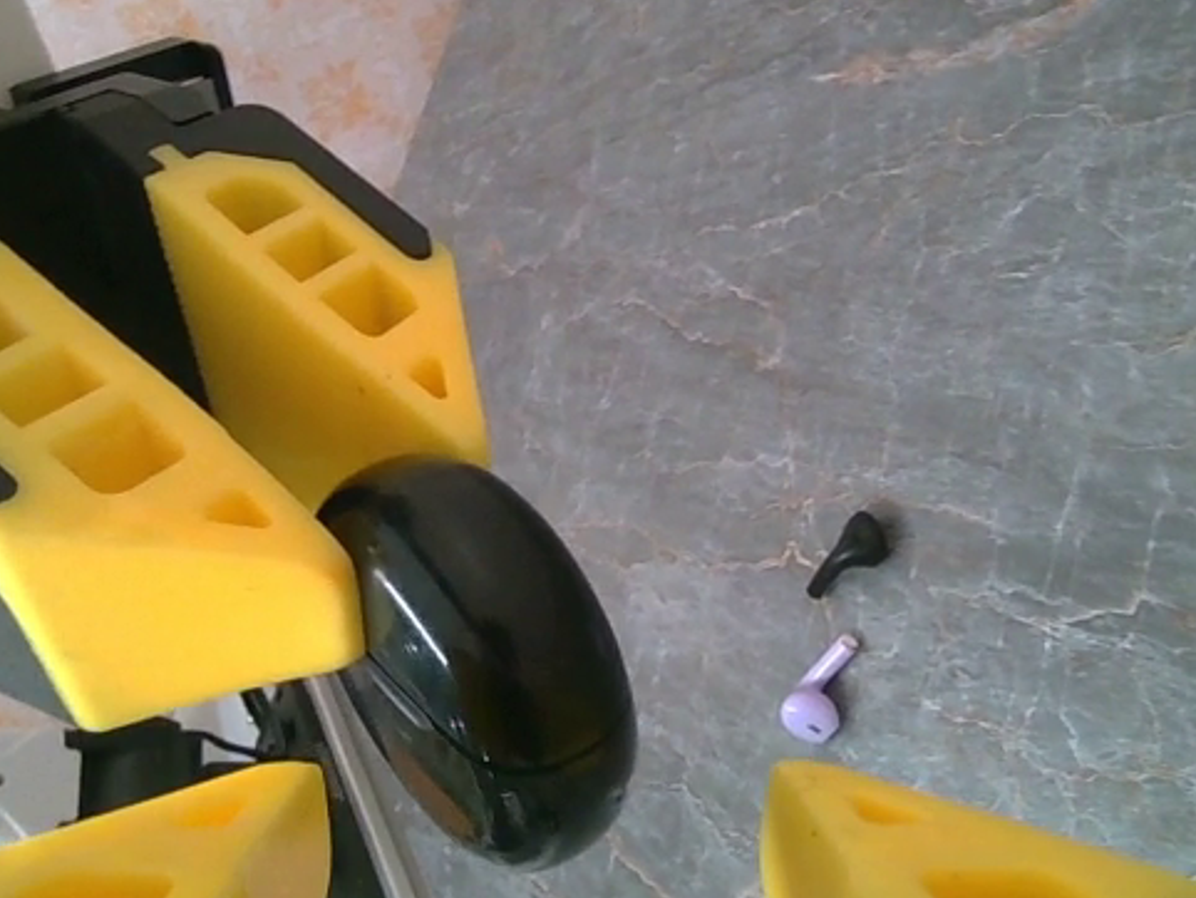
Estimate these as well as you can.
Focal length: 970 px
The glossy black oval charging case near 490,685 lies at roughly 9.3 cm from the camera.
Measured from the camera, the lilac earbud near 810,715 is 28.0 cm away.
